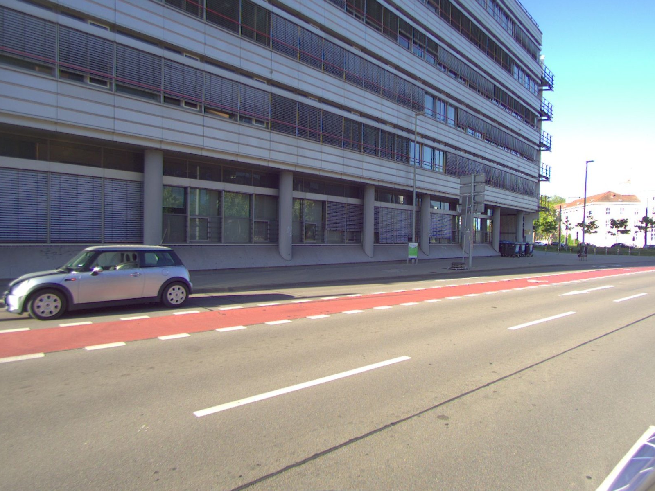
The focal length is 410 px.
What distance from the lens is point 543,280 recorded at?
16.6 meters

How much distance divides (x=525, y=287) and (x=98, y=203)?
14.8 metres

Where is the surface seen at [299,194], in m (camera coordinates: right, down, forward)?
(-1.37, -2.34, 19.54)

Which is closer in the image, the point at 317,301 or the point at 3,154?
the point at 317,301

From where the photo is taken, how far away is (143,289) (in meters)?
8.99

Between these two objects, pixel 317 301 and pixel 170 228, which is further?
pixel 170 228

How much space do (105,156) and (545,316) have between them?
13.9 meters

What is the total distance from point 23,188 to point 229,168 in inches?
282

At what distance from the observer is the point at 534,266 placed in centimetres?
2464

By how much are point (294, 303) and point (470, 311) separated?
13.4ft

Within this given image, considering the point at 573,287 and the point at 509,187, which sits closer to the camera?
the point at 573,287

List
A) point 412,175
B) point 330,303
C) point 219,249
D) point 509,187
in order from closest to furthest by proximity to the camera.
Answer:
1. point 330,303
2. point 219,249
3. point 412,175
4. point 509,187

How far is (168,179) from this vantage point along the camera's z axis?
15.1m

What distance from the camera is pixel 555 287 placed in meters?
13.9

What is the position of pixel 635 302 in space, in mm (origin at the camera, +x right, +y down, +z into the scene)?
(7990, 1412, 10467)

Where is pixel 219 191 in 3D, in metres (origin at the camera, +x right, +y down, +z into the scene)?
(-4.51, -2.18, 16.99)

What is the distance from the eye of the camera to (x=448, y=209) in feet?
97.8

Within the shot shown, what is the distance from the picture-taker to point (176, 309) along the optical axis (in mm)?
8952

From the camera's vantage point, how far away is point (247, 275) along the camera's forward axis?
1508 centimetres

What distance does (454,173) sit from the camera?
2804 centimetres

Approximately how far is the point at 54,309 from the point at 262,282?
656 centimetres

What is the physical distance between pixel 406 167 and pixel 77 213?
1702 centimetres

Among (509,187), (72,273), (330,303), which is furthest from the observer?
(509,187)
